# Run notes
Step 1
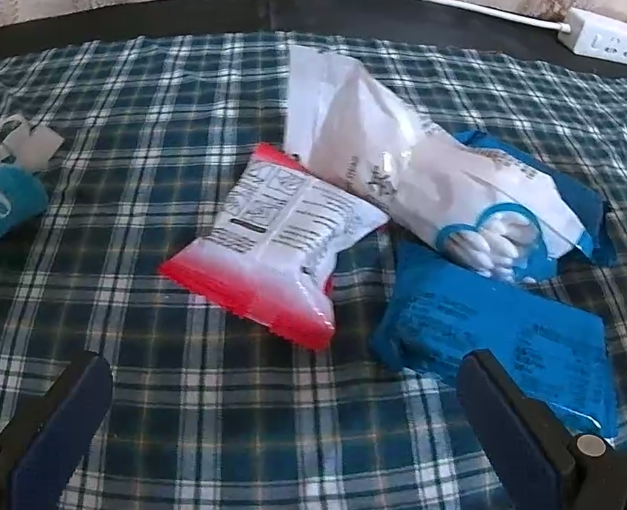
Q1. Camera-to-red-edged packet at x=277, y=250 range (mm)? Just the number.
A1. 144

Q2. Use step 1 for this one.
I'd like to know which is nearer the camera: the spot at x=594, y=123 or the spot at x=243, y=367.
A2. spot at x=243, y=367

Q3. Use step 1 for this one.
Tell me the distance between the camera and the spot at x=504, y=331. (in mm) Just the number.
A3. 137

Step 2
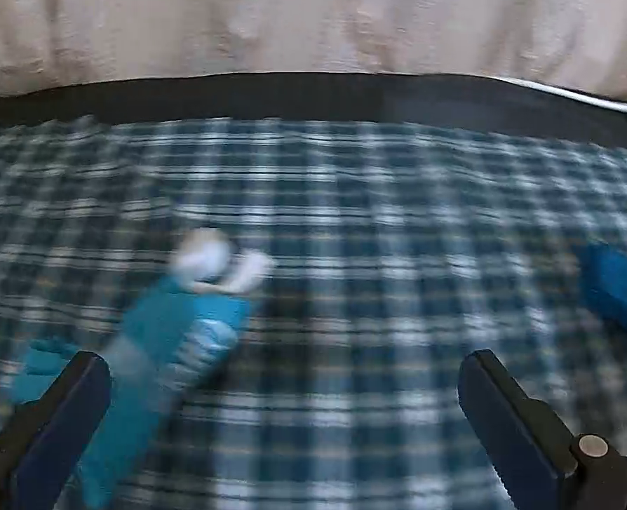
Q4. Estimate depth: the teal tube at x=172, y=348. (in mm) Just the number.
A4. 146

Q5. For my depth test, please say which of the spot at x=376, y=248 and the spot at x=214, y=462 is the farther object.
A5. spot at x=376, y=248

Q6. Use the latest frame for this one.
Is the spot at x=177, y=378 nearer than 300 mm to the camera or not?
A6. yep

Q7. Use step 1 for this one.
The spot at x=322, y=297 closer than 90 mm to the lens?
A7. nope

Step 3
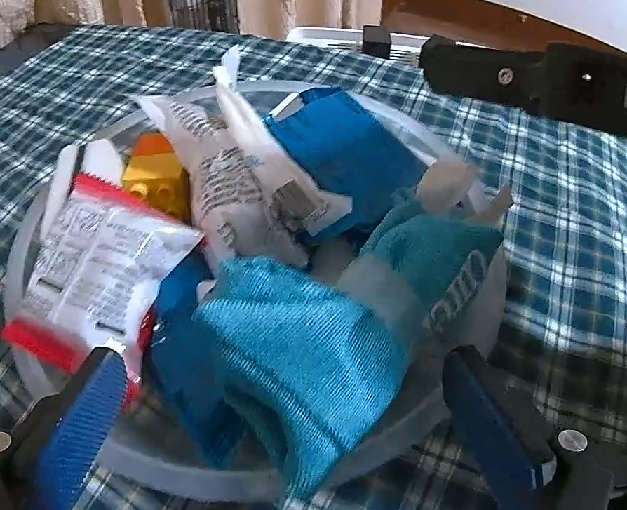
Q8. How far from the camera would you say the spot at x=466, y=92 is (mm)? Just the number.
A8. 129

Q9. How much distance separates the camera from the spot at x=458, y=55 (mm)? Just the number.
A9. 126

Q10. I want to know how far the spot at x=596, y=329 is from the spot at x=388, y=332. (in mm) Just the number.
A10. 143

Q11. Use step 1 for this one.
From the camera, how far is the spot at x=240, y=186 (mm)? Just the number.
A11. 165

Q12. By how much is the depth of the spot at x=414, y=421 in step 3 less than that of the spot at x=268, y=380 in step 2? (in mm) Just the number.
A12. 53

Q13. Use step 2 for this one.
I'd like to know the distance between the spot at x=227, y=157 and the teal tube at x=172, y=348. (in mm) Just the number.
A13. 169

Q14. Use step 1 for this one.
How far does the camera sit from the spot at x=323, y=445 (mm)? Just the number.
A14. 130

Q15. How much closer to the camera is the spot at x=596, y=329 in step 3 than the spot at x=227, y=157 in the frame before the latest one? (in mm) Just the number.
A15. 100

